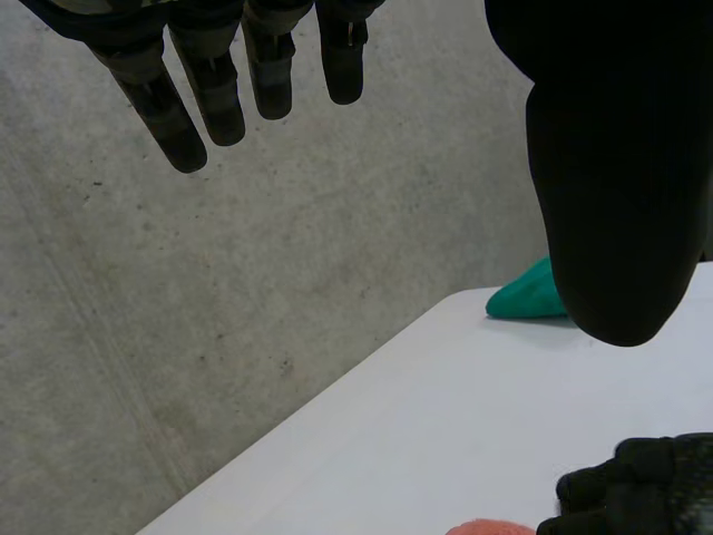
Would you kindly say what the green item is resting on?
On the white surface.
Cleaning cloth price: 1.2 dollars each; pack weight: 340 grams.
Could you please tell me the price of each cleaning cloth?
Each cleaning cloth costs 1.2 dollars.
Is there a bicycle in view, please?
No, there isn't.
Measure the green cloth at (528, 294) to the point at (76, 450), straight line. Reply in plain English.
The distance of the green cloth at (528, 294) from the point at (76, 450) is about 62.5cm.
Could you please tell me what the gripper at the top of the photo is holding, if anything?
The gripper at the top doesn't appear to be holding anything.
